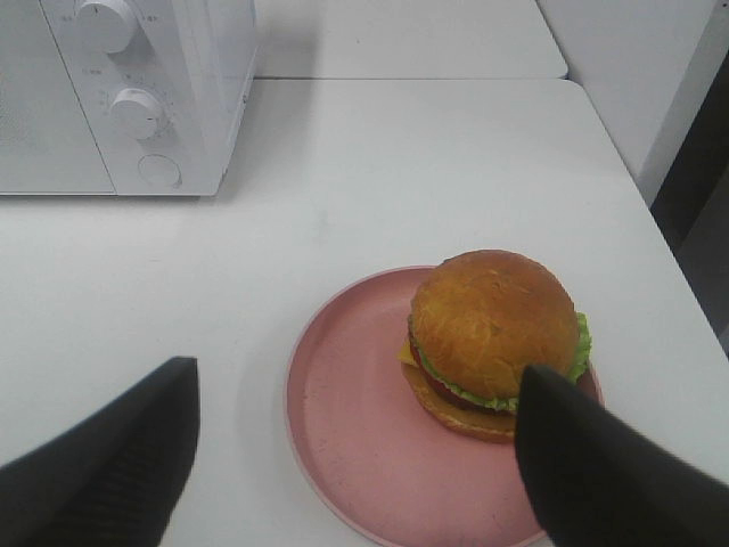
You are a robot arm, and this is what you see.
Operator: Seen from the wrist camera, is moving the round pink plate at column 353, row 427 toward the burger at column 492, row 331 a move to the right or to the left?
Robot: right
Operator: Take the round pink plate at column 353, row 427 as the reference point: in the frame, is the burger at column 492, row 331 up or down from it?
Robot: up
